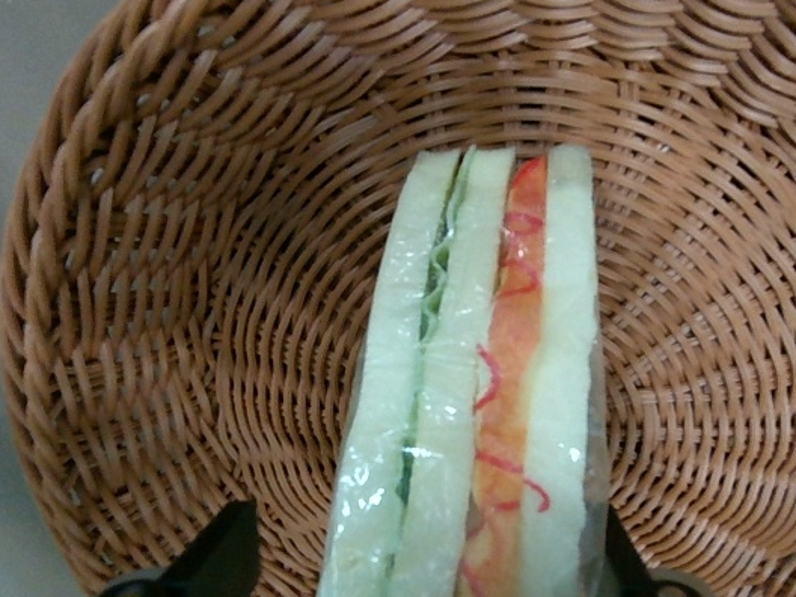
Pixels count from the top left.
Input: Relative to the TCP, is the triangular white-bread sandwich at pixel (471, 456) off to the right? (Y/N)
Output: Y.
